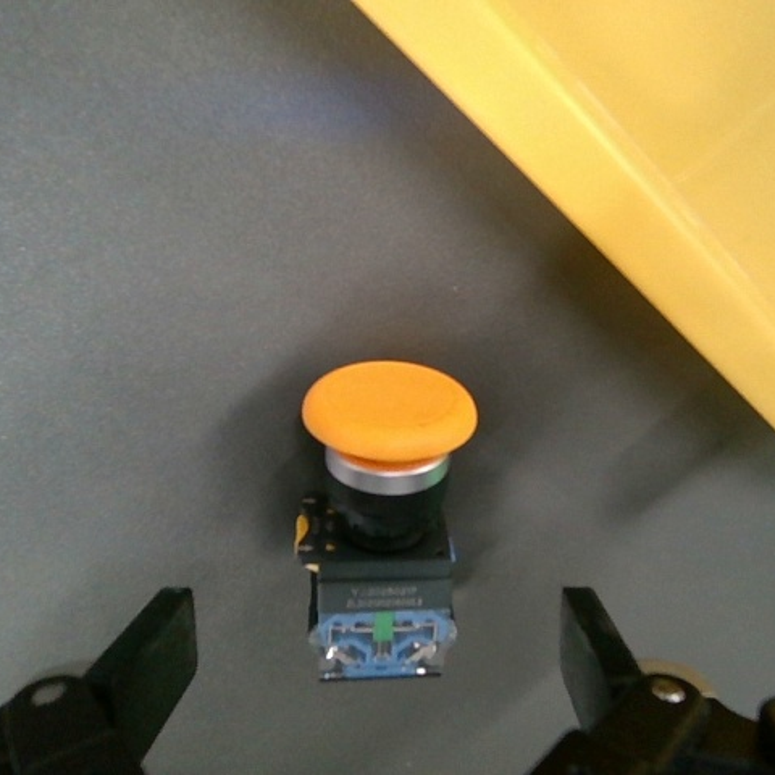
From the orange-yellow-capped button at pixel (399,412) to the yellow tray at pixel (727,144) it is 9.9 cm.
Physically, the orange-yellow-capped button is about 3.8 cm in length.
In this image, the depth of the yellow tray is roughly 14.5 cm.
